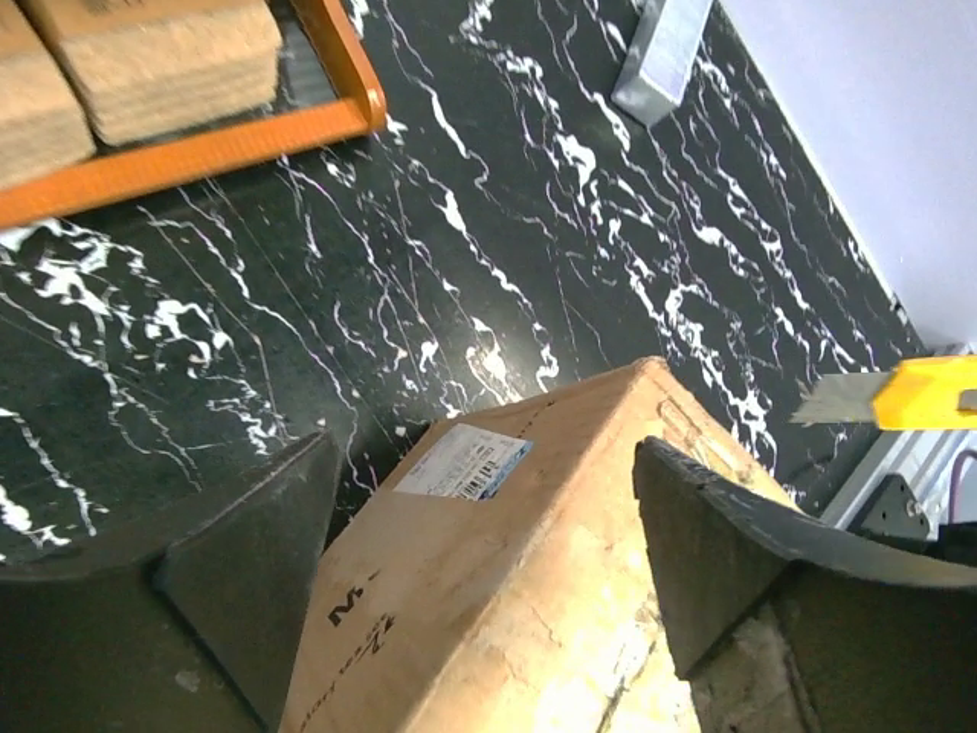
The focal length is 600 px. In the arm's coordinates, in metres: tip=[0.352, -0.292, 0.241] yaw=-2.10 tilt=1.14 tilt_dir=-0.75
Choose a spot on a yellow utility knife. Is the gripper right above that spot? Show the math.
Yellow utility knife: pixel (927, 393)
Where the gripper would land: (323, 482)
Error right in the image ≈ 0.104 m
Error up in the image ≈ 0.014 m
Image right, in the arm's axes = (cos(yaw), sin(yaw)) = (cos(-2.10), sin(-2.10)) = (-0.505, -0.863)
Image up, in the arm's axes = (-sin(yaw), cos(yaw)) = (0.863, -0.505)
Move = error right × image right + error up × image up = 0.104 × (-0.505, -0.863) + 0.014 × (0.863, -0.505) = (-0.040, -0.097) m
Goal = tip + move = (0.352, -0.292) + (-0.040, -0.097) = (0.312, -0.389) m
Distance to move = √((-0.040)² + (-0.097)²) = 0.105 m
Lined up (within 0.02 m)? 0.105 ≥ 0.02, so no
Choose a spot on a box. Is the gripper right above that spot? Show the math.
Box: pixel (499, 611)
Where the gripper would land: (323, 482)
Error right in the image ≈ 0.011 m
Error up in the image ≈ -0.041 m
Image right, in the arm's axes = (cos(yaw), sin(yaw)) = (cos(-2.10), sin(-2.10)) = (-0.505, -0.863)
Image up, in the arm's axes = (-sin(yaw), cos(yaw)) = (0.863, -0.505)
Move = error right × image right + error up × image up = 0.011 × (-0.505, -0.863) + (-0.041) × (0.863, -0.505) = (-0.041, 0.011) m
Goal = tip + move = (0.352, -0.292) + (-0.041, 0.011) = (0.311, -0.281) m
Distance to move = √((-0.041)² + 0.011²) = 0.042 m
Lined up (within 0.02 m)? 0.042 ≥ 0.02, so no
